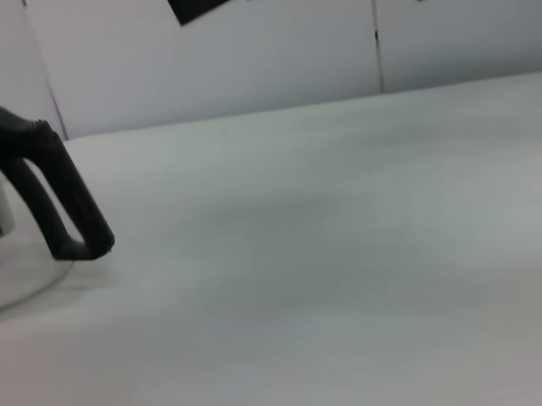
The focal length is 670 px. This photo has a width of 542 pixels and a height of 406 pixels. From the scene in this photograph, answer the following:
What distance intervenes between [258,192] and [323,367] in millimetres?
248

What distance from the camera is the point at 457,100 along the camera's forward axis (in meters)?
0.676

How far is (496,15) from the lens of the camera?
74.2 cm

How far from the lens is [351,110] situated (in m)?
0.715

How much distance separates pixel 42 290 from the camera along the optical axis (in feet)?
1.430

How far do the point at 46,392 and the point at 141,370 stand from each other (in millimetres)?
48

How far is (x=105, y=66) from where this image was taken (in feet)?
2.647

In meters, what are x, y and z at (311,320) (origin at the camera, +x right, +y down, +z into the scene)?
(0.021, 0.061, 0.349)

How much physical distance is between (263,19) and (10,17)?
28.5 cm

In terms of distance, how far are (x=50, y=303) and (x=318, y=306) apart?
17.6 centimetres

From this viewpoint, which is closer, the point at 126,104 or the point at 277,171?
the point at 277,171

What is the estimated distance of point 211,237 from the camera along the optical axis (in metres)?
0.472

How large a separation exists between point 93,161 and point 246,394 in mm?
475

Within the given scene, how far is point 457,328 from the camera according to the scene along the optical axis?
0.321m

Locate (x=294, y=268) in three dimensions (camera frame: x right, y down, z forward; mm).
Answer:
(14, 40, 407)

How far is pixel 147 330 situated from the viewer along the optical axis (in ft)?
1.209

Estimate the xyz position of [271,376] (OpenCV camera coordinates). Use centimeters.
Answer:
(0.0, 8.1, 31.0)

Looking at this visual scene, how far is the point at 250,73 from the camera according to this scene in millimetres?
790

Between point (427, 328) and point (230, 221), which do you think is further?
point (230, 221)

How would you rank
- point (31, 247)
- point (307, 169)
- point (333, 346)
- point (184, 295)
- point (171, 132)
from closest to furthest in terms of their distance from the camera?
1. point (333, 346)
2. point (184, 295)
3. point (31, 247)
4. point (307, 169)
5. point (171, 132)

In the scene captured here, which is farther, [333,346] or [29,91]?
[29,91]

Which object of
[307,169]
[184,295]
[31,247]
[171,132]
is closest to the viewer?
[184,295]

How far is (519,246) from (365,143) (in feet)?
0.788
